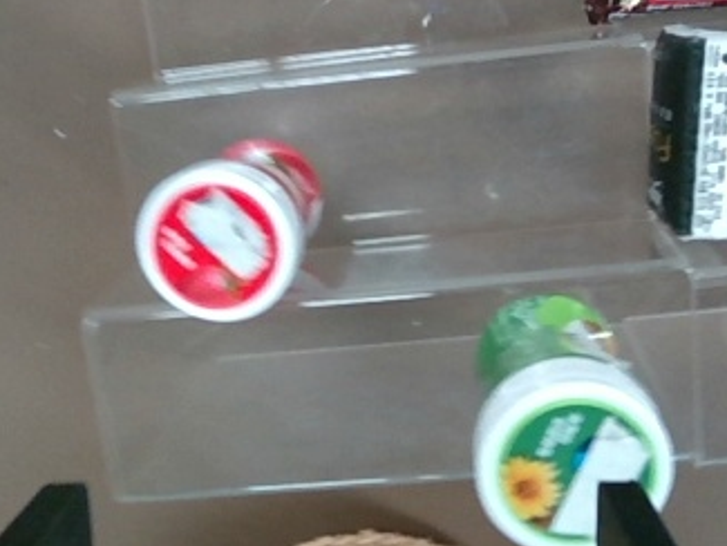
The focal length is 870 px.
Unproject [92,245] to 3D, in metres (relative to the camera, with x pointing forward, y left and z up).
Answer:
(0.489, 0.151, 0.016)

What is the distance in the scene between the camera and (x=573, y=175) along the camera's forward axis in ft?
1.471

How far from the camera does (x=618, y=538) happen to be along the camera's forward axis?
122 millimetres

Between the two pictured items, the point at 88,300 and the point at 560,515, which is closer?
the point at 560,515

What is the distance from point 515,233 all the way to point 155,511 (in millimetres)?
272

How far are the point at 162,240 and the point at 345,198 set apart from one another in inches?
6.84

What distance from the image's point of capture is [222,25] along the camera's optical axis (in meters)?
0.447

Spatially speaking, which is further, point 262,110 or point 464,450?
point 262,110

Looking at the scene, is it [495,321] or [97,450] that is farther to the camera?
[97,450]

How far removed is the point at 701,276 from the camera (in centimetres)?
31.2

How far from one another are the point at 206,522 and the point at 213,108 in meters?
0.253

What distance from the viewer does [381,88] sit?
0.446 metres

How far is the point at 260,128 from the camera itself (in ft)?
1.416

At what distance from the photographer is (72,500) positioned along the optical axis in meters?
0.138

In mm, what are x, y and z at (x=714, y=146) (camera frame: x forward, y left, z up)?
(303, -127, 46)

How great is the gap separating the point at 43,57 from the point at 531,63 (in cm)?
26.0

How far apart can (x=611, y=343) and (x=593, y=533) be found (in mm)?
86

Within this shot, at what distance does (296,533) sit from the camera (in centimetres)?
52.8

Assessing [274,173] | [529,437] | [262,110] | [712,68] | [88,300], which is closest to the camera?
[529,437]

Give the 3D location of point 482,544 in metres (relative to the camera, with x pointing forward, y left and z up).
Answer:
(0.518, -0.070, -0.158)

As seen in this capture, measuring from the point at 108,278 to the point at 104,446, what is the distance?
10.3 cm

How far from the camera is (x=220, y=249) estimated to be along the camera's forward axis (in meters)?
0.302

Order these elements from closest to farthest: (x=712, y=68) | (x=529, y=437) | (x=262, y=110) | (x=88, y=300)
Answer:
(x=529, y=437)
(x=712, y=68)
(x=262, y=110)
(x=88, y=300)
